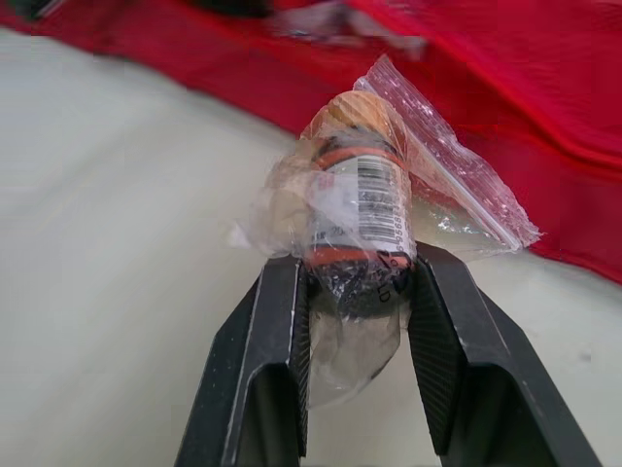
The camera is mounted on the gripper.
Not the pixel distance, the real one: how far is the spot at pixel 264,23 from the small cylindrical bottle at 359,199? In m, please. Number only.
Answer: 0.128
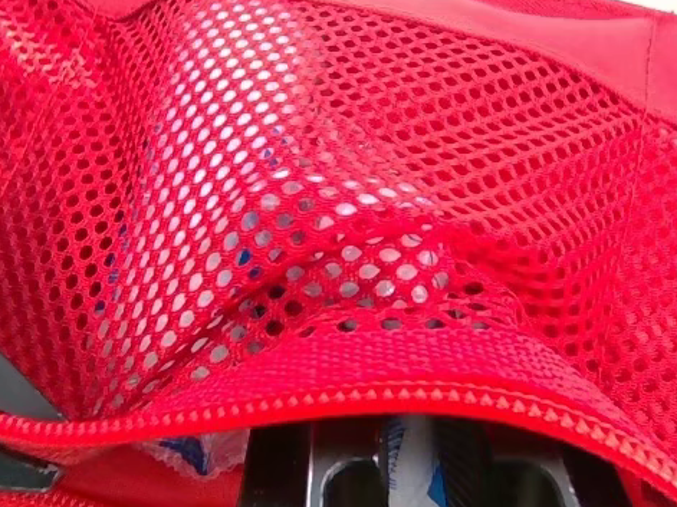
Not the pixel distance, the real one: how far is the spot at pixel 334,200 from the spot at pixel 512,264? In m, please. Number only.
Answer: 0.030
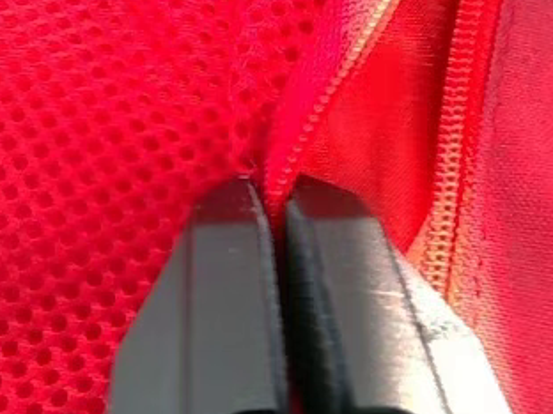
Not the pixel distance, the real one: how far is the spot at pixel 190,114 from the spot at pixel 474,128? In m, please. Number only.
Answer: 0.042
